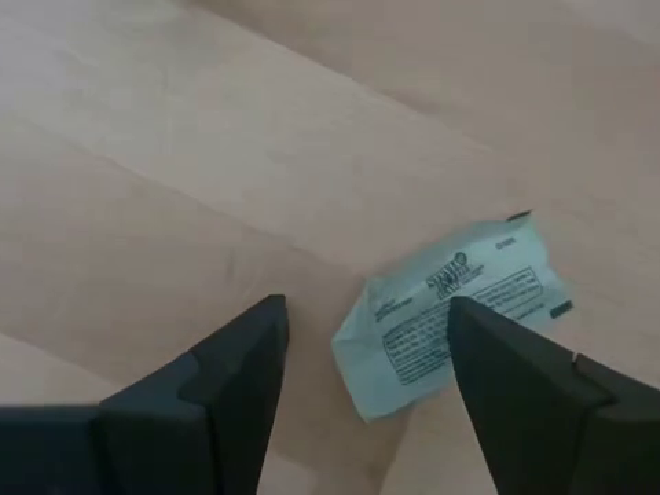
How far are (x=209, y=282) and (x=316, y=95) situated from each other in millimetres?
56

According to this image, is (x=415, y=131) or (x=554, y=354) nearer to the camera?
(x=554, y=354)

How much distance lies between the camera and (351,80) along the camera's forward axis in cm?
11.9

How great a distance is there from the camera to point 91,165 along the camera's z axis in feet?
0.365

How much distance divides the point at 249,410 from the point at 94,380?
5.4 cm

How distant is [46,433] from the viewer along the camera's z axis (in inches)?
1.33

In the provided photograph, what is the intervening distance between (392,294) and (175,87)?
77 mm

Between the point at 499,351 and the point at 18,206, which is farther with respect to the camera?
the point at 18,206

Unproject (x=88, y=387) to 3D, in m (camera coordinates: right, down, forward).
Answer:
(-0.058, 0.033, 0.106)

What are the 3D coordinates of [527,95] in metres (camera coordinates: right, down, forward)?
(0.054, -0.042, 0.123)

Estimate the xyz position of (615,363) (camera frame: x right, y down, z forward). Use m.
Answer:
(0.075, 0.030, 0.117)

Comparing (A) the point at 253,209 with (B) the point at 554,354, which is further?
(A) the point at 253,209

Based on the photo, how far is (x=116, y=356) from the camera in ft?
0.351

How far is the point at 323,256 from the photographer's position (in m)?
0.114

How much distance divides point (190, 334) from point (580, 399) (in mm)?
84

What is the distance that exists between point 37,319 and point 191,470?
0.078 metres

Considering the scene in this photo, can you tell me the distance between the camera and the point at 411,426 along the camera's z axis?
111 mm

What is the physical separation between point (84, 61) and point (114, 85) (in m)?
0.010

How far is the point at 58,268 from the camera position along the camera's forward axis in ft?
0.354

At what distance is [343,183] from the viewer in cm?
11.6

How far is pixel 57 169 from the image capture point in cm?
11.0
